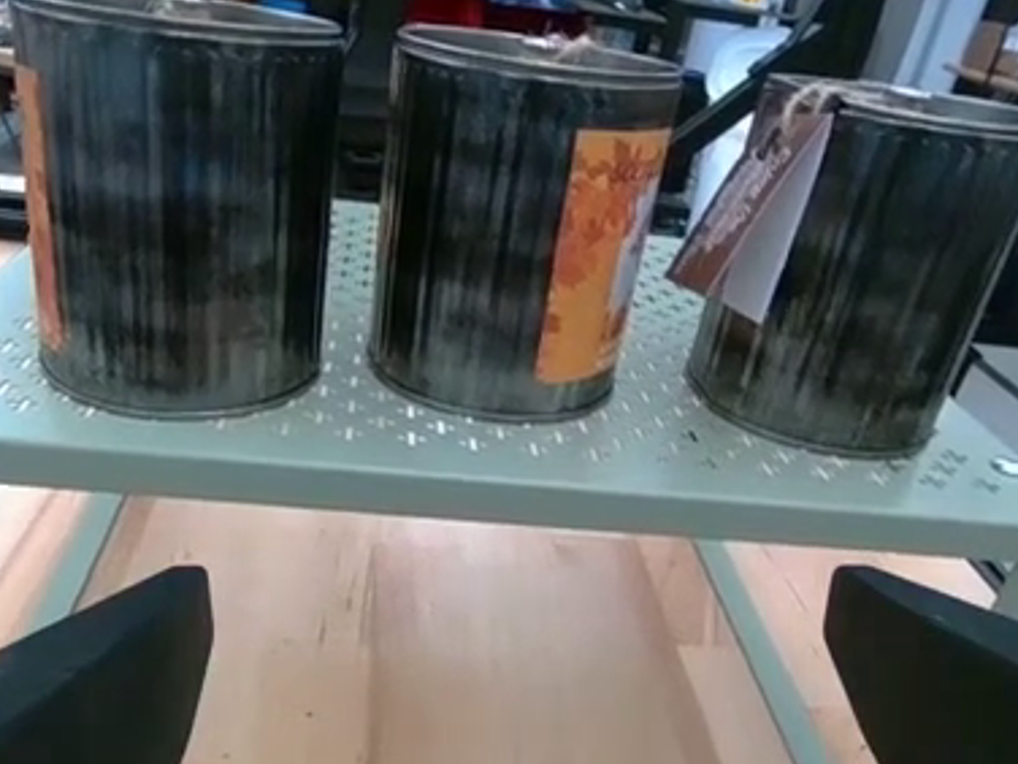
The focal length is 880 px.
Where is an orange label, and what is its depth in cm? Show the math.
Position in the image: (618, 155)
Edge pixels: (577, 380), (623, 130)
Span in the image = √((623 - 577)² + (380 - 130)²) = 254 px
Actual span ≈ 6.6 cm
Depth = focal length · actual span / span in the image = 880 · 6.6 / 254 = 22.9 cm
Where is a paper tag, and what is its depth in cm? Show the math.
Position in the image: (726, 266)
Edge pixels: (714, 297), (802, 114)
Span in the image = √((802 - 714)² + (297 - 114)²) = 203 px
Actual span ≈ 5.1 cm
Depth = focal length · actual span / span in the image = 880 · 5.1 / 203 = 22.1 cm
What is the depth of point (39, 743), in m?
0.070
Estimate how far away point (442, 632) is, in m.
0.407
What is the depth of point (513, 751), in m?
0.351
